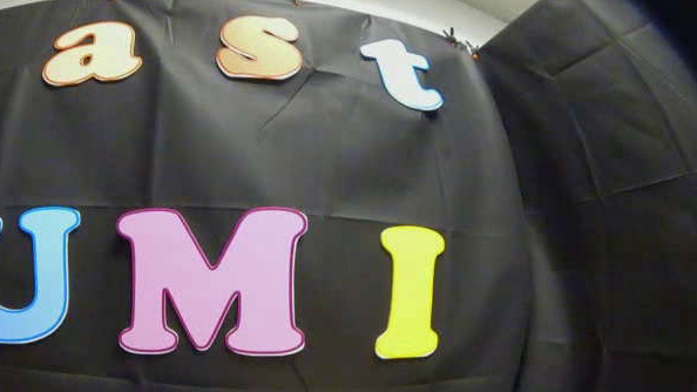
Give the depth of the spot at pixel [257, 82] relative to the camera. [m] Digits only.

0.896

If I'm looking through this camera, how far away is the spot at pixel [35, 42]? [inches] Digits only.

26.4

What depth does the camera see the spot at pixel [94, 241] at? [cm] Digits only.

63.5

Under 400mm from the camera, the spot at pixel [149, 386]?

no

